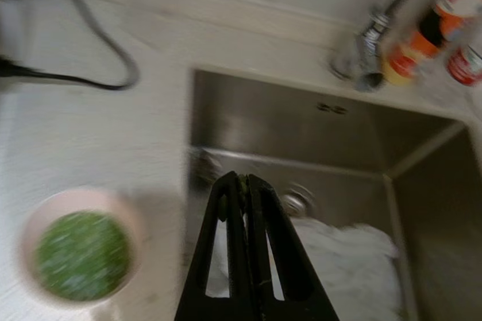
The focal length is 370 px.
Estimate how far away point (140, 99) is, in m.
0.503
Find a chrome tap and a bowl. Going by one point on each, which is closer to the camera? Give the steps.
Chrome tap: at (355, 65), depth ≈ 54.7 cm
Bowl: at (84, 199), depth ≈ 40.4 cm
Comparison: 40.4 < 54.7
Closer to the camera: bowl
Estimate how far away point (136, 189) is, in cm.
44.9
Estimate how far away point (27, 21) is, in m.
0.510
